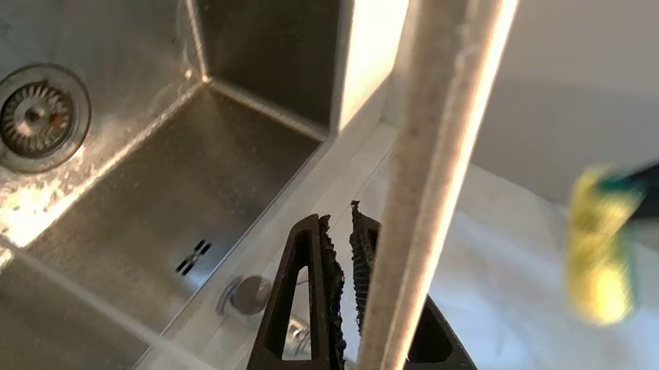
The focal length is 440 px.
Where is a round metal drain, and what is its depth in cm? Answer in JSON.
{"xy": [38, 106], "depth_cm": 43.3}
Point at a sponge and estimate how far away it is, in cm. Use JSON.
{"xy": [607, 197], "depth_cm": 21.5}
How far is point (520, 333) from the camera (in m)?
0.567
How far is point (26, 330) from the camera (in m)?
0.448
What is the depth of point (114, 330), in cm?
45.4
